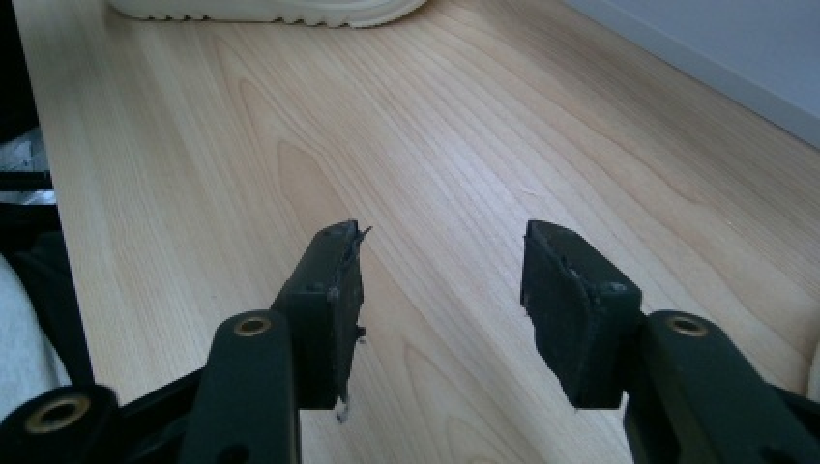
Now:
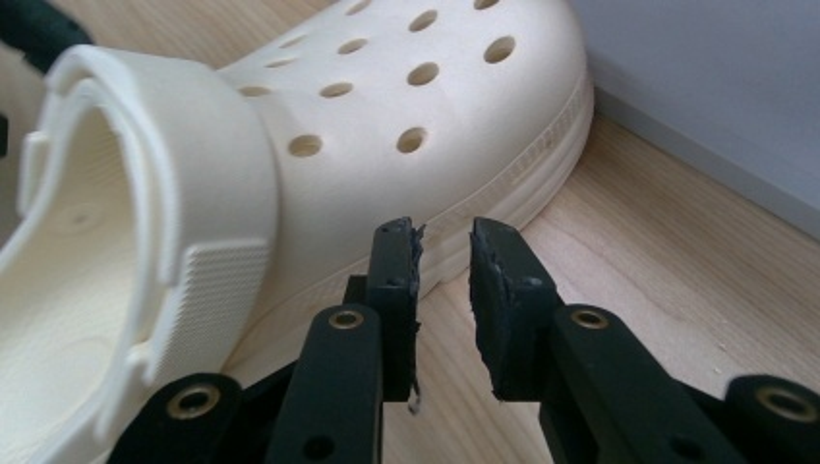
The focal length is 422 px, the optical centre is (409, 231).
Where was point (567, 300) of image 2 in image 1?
[602, 185]
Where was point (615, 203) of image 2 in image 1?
[648, 116]
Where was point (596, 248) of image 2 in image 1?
[629, 148]
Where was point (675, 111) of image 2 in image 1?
[706, 43]
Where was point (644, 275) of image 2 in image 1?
[668, 169]
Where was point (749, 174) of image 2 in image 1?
[763, 93]
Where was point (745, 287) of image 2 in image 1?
[750, 180]
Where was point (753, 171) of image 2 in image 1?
[766, 89]
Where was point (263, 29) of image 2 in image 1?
out of view
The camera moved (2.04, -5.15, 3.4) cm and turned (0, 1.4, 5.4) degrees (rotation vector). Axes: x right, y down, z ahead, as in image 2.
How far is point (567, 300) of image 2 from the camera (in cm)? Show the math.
Same point in image 1: (602, 185)
Lens distortion: small
With the camera's turn undone = (602, 185) rotated by (0, -1.4, -5.4) degrees = (585, 168)
Shift in y = 168 - 300 = -132 px
Pixels from centre = 168 - 231 = -63 px
Depth = (focal length * move down - pixels from centre * move ahead) / shift = (422 * (-5.15) - (-63) * 3.4) / (-132) = (-2173.3 - (-214.2)) / (-132) = -1959.1 / (-132) = 14.8 cm
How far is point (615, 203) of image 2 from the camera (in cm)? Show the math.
Same point in image 1: (648, 116)
Lens distortion: small
With the camera's turn undone = (648, 116) rotated by (0, -1.4, -5.4) degrees = (623, 96)
Shift in y = 96 - 203 = -107 px
Pixels from centre = 96 - 231 = -135 px
Depth = (focal length * move down - pixels from centre * move ahead) / shift = (422 * (-5.15) - (-135) * 3.4) / (-107) = (-2173.3 - (-459)) / (-107) = -1714.3 / (-107) = 16.0 cm
